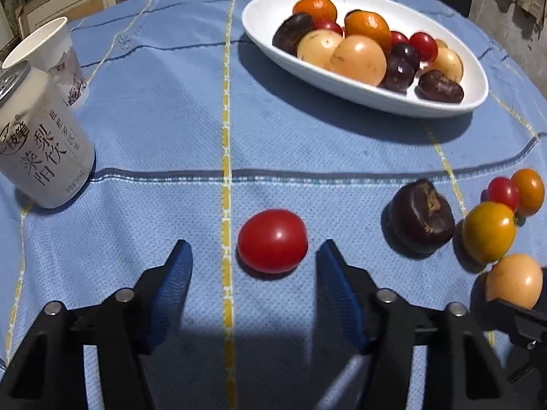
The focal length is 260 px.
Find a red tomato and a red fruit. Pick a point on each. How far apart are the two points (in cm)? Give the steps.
Red tomato: at (273, 238), depth: about 10.7 cm
Red fruit: at (422, 42), depth: about 16.9 cm
Gap in the image plane: about 20.6 cm
Depth gap = 16.9 - 10.7 = 6.2 cm
Total distance = sqrt(gap in the image plane^2 + depth gap^2) = sqrt(20.6^2 + 6.2^2) = 21.5 cm
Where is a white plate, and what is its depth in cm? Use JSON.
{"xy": [263, 15], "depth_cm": 22.8}
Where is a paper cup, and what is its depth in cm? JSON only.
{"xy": [65, 66], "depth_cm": 16.4}
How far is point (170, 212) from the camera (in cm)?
14.2
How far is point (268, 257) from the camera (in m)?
0.107
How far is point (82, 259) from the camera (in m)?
0.126
